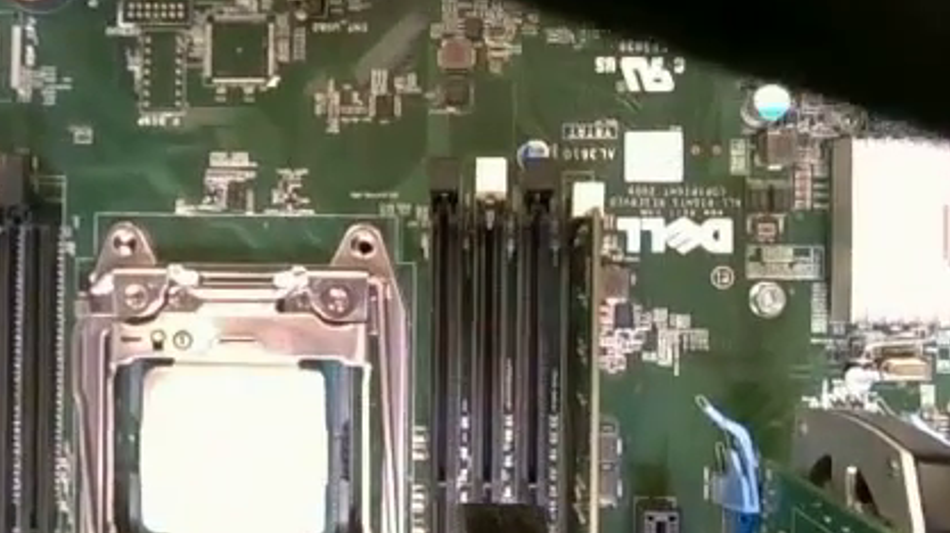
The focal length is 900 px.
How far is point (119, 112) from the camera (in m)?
0.21
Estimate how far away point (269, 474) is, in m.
0.20
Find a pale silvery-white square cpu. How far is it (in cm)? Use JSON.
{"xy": [231, 465], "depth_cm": 20.2}
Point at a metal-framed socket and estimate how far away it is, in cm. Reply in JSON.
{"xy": [240, 304], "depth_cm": 20.3}
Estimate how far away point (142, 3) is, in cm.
21.1
